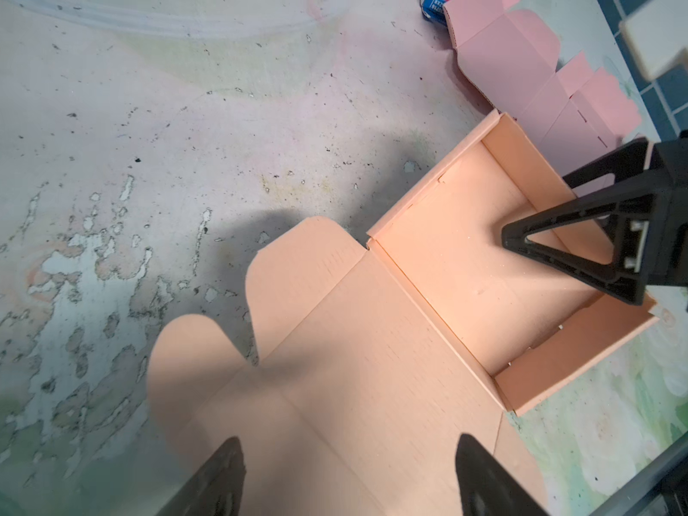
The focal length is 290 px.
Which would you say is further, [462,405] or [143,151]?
[143,151]

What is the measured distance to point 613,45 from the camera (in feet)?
1.76

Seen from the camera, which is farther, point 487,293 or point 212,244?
point 487,293

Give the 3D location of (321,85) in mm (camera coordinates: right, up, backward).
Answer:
(-19, 137, -262)

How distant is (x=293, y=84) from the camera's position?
0.25 meters

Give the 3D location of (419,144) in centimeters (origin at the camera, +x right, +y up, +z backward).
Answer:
(7.2, 9.9, -28.3)

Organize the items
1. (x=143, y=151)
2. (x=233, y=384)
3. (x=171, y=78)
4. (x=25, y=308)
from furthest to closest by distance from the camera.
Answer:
(x=171, y=78), (x=143, y=151), (x=25, y=308), (x=233, y=384)

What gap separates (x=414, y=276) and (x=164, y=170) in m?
0.18

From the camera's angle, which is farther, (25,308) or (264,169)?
(264,169)

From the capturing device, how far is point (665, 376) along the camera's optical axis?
0.32m

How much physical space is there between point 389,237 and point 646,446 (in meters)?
0.34

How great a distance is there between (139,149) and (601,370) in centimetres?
43.6

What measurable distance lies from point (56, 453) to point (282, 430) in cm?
11.0

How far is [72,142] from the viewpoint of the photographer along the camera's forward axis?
178 millimetres

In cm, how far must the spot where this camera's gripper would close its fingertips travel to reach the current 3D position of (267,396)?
5.1

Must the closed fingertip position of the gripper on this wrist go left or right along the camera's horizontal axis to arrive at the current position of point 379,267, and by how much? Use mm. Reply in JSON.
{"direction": "right", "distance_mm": 22}

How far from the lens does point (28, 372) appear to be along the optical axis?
5.41 inches

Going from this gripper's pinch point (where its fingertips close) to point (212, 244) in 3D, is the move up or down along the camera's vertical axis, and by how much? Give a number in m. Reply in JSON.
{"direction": "up", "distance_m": 0.066}

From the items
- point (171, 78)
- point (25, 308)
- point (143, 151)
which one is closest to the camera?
point (25, 308)

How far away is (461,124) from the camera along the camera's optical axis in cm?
31.6

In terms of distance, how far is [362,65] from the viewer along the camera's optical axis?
287 millimetres

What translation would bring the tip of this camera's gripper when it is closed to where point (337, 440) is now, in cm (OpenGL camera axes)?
(-0.3, -2.2, -4.1)

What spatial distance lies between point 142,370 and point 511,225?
23.9 centimetres

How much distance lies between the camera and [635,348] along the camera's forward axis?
1.027 ft

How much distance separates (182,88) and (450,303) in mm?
241

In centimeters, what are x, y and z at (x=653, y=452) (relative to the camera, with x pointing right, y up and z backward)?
(31.4, -18.3, -27.5)

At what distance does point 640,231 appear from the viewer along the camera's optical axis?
14.9 centimetres
